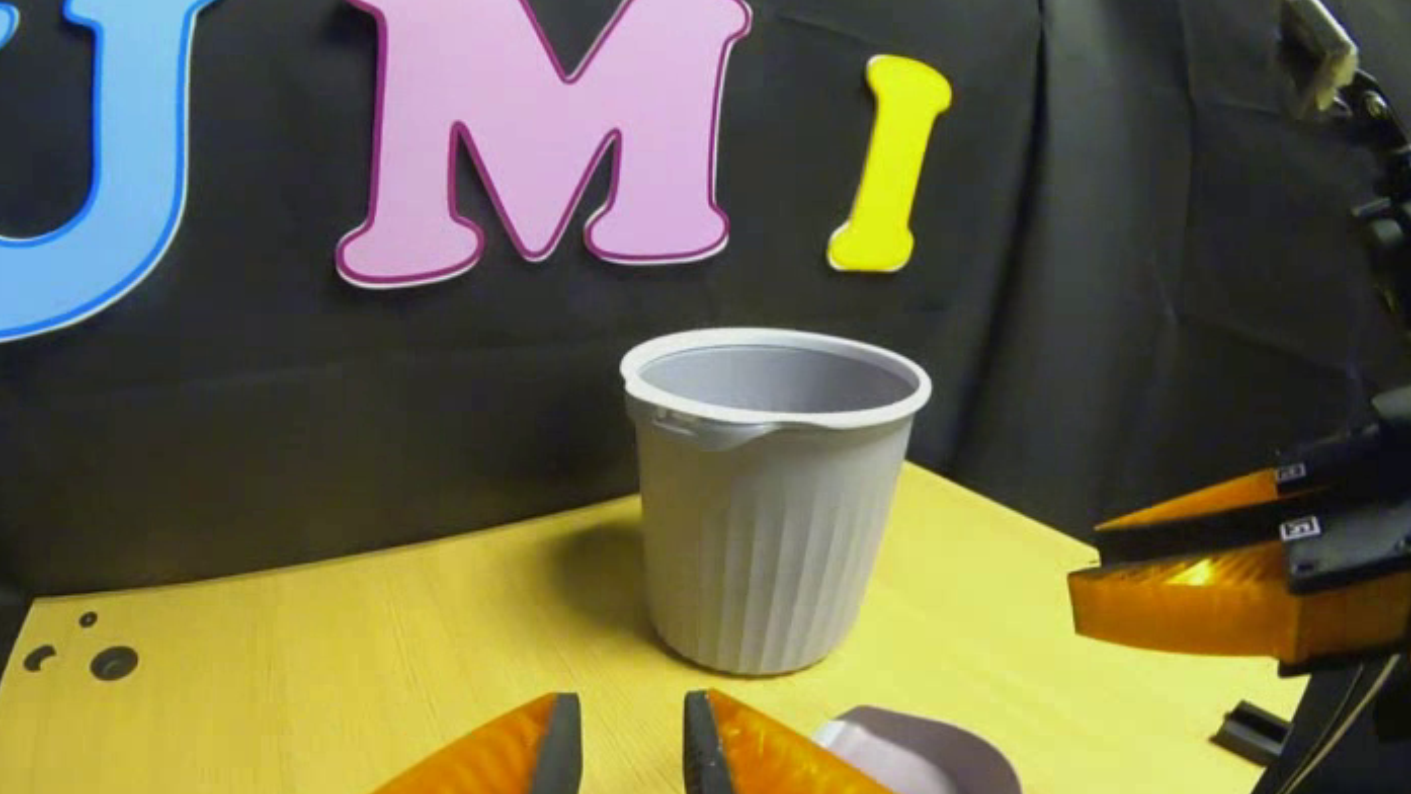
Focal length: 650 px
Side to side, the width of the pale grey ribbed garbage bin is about 0.181 m.
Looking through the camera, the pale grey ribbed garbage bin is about 0.412 m away.
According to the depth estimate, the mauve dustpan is 0.332 m from the camera.
